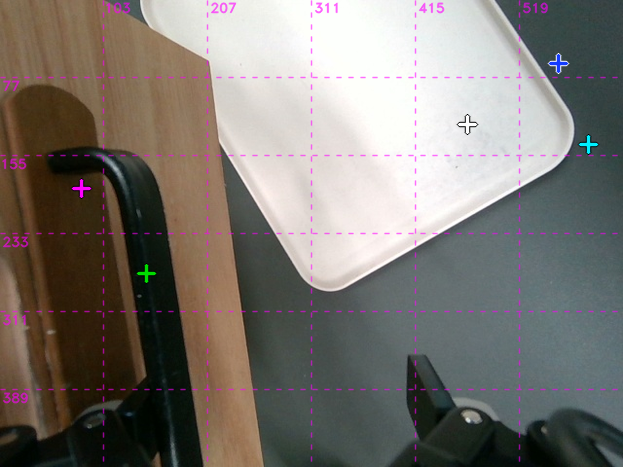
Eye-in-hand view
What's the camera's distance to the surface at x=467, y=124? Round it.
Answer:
Estimated at 32 centimetres.
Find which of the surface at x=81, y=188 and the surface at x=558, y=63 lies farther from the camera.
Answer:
I'd go with the surface at x=558, y=63.
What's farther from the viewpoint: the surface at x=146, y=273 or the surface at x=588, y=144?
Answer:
The surface at x=588, y=144, by depth.
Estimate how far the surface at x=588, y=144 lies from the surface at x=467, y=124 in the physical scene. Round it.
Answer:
It's about 9 centimetres.
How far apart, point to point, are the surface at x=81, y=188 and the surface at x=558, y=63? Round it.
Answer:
I'd say 34 centimetres.
